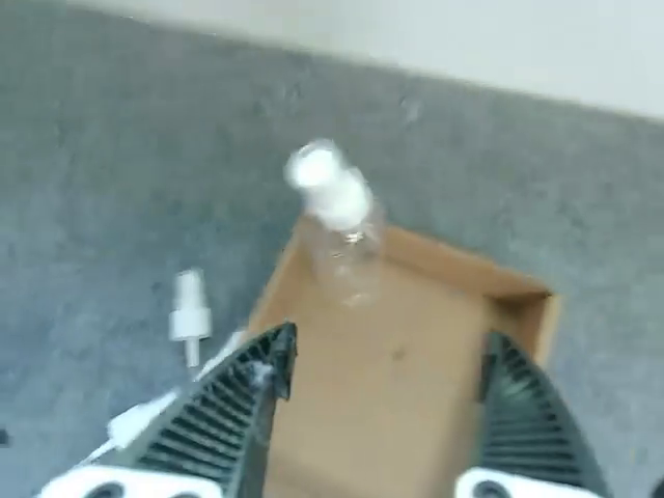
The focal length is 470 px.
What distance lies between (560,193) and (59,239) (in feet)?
1.121

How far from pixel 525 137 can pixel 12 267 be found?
363 mm

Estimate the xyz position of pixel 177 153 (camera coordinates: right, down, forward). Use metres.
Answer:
(-0.120, -0.070, 0.339)

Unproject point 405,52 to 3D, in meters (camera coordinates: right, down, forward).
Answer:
(0.045, -0.146, 0.347)

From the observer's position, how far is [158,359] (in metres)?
0.293

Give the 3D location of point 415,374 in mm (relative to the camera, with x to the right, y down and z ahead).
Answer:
(43, 75, 280)

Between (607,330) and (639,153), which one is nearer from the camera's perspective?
(607,330)

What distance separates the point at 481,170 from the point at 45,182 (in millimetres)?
310

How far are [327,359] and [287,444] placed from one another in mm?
53

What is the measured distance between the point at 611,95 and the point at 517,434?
0.324m

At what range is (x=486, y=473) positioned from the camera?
0.076 meters

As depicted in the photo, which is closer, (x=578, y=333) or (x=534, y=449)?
(x=534, y=449)

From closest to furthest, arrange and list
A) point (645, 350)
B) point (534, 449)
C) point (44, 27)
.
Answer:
point (534, 449)
point (645, 350)
point (44, 27)

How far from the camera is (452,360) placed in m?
0.281

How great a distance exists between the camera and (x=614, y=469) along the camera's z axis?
10.22 inches

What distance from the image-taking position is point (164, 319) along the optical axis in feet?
0.987

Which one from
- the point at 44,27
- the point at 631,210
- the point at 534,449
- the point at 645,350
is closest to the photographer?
the point at 534,449

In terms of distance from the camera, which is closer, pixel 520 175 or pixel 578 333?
pixel 578 333

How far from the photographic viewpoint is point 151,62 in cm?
36.6

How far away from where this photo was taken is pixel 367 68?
0.353 meters

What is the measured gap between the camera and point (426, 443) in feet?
0.878

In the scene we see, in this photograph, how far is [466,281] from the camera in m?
0.287

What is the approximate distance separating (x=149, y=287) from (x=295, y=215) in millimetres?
106
